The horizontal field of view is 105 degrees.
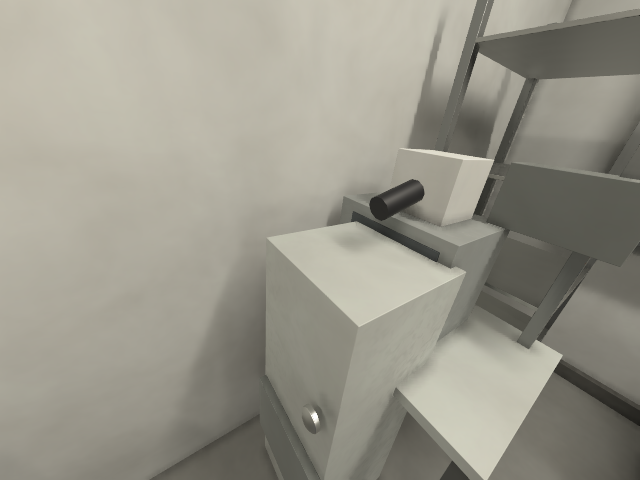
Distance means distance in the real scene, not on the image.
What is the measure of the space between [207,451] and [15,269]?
114.3 centimetres

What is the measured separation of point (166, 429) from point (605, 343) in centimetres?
255.4

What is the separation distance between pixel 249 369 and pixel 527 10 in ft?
7.398

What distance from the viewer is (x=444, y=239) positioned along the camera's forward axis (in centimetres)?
66.2

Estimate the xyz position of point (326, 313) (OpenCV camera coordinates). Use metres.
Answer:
(0.014, 0.156, 0.517)

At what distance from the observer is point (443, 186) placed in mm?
718

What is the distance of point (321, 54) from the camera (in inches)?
29.29

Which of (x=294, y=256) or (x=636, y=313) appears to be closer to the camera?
(x=294, y=256)

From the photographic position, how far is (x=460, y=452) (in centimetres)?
58.0

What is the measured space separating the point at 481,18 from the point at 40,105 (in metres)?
1.263

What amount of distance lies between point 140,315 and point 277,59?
858 millimetres

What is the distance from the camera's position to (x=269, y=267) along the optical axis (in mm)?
741

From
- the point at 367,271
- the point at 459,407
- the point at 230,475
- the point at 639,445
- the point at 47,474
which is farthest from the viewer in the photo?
the point at 639,445

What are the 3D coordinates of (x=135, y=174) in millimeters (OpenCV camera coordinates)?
(-457, -162, 604)

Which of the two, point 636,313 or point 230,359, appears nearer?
point 230,359

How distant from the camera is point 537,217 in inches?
28.58

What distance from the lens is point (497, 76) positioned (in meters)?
1.329

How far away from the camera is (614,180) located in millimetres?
596

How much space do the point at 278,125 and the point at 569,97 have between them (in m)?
1.932

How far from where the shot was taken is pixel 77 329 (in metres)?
0.670

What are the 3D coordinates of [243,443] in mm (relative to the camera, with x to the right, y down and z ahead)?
(-381, 1013, 1214)

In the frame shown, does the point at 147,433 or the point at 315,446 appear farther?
the point at 147,433

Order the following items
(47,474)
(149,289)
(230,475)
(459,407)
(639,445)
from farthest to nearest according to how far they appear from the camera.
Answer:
(639,445) > (230,475) > (47,474) > (149,289) > (459,407)
